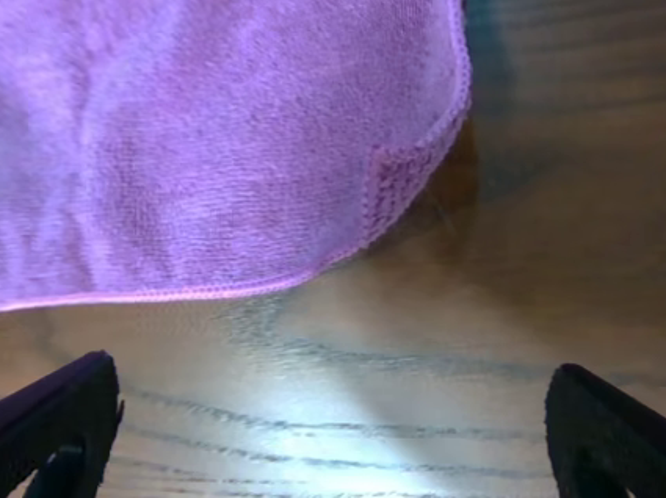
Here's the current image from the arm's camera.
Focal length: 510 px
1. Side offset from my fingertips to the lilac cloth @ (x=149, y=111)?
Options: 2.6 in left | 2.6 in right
2.6 in left
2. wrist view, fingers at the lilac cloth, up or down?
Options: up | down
up
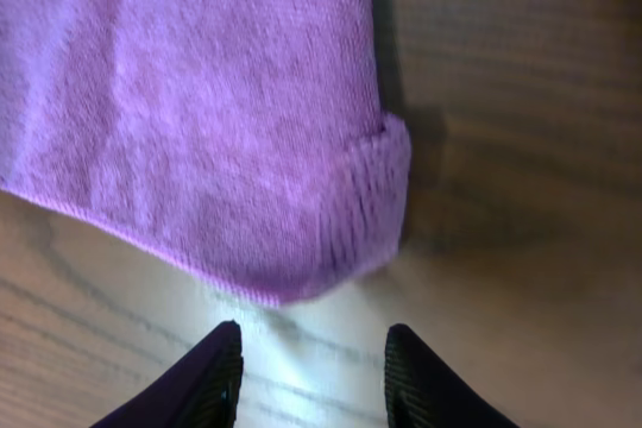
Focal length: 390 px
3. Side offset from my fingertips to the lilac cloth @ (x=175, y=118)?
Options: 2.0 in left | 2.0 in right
2.0 in left
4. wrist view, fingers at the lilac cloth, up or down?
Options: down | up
up
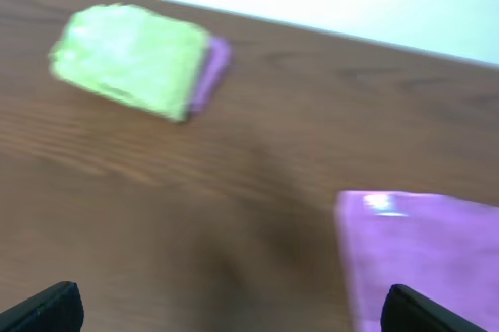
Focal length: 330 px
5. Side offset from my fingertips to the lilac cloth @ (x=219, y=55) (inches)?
0.6 in left
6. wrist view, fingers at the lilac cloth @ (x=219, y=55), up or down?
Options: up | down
up
